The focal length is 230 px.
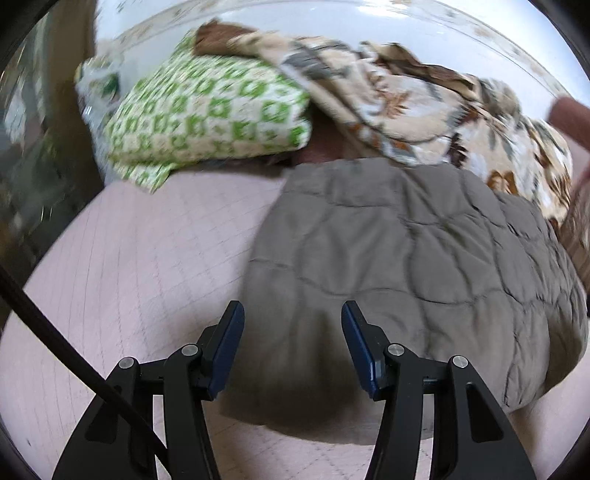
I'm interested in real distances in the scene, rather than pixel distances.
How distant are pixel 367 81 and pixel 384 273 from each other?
377 mm

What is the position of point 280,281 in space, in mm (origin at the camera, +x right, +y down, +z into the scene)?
(-11, 27, 174)

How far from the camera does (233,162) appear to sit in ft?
1.544

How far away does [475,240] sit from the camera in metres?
0.164

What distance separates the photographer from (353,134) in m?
0.348

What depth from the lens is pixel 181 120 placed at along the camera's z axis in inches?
12.94

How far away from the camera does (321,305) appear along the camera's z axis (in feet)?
0.516

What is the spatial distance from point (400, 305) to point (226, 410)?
14.3 centimetres

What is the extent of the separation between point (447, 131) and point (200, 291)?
1.662 ft

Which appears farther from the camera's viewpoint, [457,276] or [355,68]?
[355,68]

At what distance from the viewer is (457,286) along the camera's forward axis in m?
0.140

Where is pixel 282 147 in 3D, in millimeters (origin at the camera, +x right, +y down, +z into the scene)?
(-19, -164, 350)

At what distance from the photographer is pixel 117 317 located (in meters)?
0.210

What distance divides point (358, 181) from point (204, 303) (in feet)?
0.714

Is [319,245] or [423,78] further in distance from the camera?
[423,78]

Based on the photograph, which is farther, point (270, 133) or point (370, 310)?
point (270, 133)

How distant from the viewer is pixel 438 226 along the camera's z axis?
191mm
